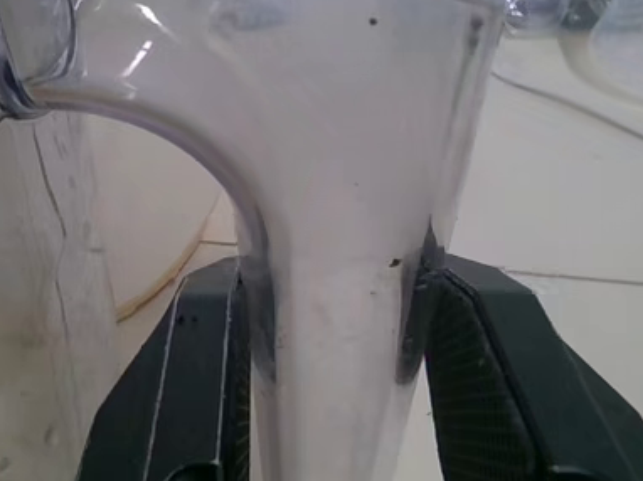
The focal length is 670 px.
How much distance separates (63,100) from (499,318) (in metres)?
0.06

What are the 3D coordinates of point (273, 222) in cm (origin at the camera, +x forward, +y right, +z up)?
(8.1, -0.6, 0.2)

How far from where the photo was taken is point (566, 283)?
289mm

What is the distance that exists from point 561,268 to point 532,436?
245mm

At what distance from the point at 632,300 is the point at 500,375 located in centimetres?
24.1

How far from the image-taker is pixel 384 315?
8.9 cm

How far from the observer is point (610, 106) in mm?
405

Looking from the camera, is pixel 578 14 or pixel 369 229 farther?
pixel 578 14

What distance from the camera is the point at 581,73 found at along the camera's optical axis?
43.0 cm

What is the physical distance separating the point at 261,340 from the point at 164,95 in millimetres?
35

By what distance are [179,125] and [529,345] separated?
0.149 ft

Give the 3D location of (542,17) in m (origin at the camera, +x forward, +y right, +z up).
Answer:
(0.472, 0.148, 0.151)

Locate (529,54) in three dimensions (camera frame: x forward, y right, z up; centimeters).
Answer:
(44.9, 13.2, 12.0)

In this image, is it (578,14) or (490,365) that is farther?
(578,14)

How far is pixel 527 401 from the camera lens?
0.216 feet

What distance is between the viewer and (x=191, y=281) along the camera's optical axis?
8.4cm

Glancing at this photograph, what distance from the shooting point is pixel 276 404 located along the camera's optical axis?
0.316 ft

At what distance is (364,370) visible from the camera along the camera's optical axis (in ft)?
0.30

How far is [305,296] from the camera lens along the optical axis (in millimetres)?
85

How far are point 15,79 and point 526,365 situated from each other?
0.07 meters
